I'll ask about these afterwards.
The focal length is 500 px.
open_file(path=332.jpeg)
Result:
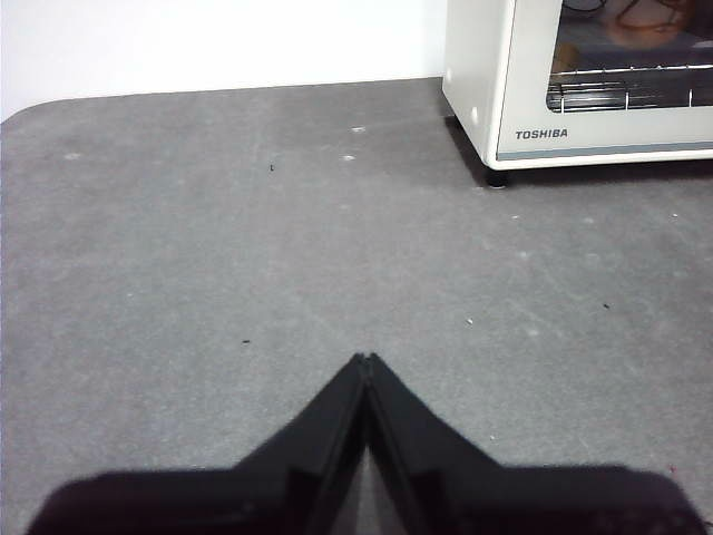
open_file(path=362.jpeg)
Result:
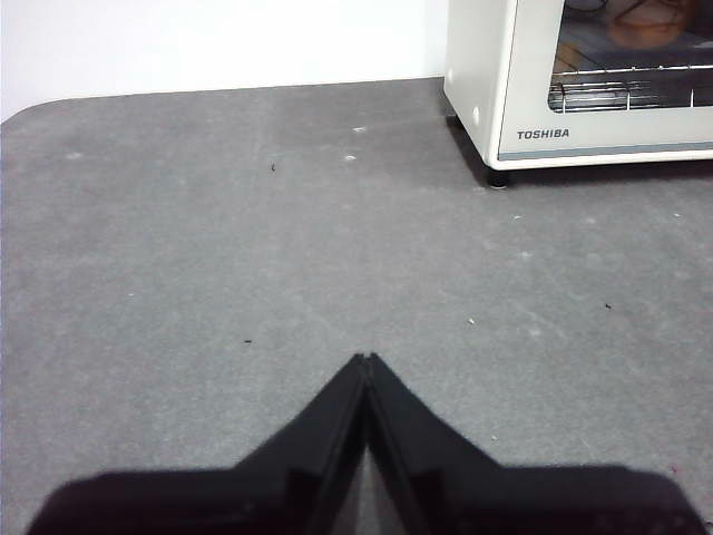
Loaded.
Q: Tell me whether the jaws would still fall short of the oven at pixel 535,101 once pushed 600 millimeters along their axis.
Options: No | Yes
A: No
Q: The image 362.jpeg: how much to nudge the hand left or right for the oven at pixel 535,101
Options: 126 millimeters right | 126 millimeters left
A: 126 millimeters right
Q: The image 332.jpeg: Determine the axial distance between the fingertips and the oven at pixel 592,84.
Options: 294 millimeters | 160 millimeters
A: 294 millimeters
